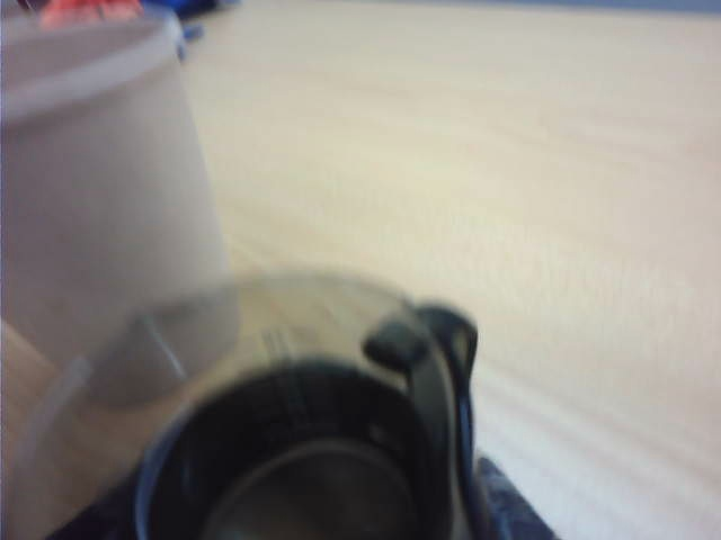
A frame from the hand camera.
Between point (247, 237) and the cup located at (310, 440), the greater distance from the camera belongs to point (247, 237).
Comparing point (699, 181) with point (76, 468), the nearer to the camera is point (76, 468).
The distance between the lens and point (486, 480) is 9.2 centimetres.
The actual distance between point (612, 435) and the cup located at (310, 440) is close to 7.7 centimetres.
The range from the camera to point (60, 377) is 16.3 centimetres.
